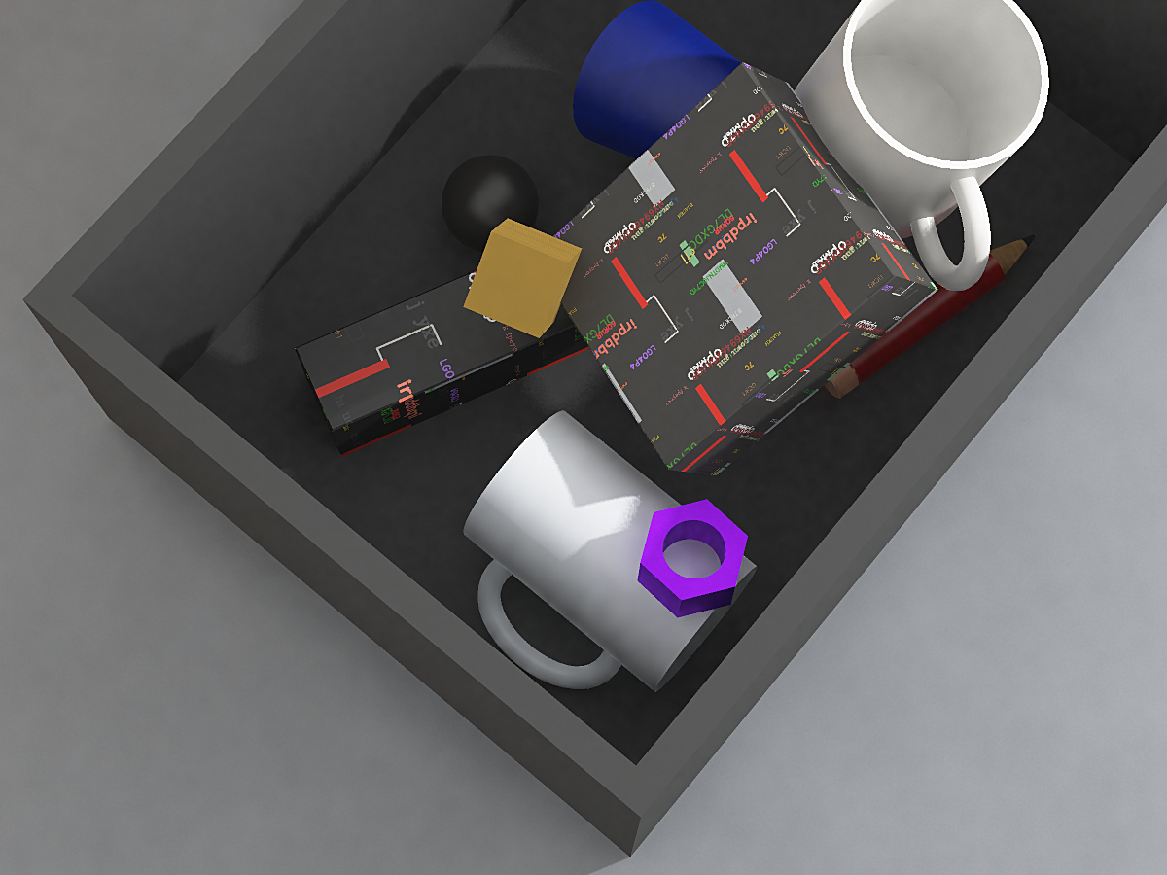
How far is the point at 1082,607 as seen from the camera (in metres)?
1.033

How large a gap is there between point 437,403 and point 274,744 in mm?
162

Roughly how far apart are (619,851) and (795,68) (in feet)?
1.199

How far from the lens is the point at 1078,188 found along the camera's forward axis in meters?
1.079

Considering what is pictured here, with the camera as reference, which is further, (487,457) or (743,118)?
(487,457)

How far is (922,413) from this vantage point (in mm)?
1052

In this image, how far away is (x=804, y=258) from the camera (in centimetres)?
91.4

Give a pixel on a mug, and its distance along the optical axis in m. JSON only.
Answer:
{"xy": [933, 107], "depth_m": 1.004}

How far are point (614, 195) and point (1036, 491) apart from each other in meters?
0.240

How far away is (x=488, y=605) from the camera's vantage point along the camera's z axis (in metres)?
1.014

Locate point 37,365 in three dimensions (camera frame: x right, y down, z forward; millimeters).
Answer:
(-244, -32, 1059)

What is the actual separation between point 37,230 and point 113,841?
27.8 cm

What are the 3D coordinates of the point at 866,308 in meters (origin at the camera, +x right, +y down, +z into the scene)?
(0.108, -0.049, 0.906)

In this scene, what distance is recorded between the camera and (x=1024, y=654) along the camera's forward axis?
1028 millimetres

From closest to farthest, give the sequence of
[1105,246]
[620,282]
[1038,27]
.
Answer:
1. [1105,246]
2. [620,282]
3. [1038,27]

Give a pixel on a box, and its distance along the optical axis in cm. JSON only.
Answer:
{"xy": [733, 273], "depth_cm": 92.9}

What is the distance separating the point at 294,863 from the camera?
100.4cm

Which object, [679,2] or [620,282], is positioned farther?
[679,2]

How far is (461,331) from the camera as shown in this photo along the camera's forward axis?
101.4 cm
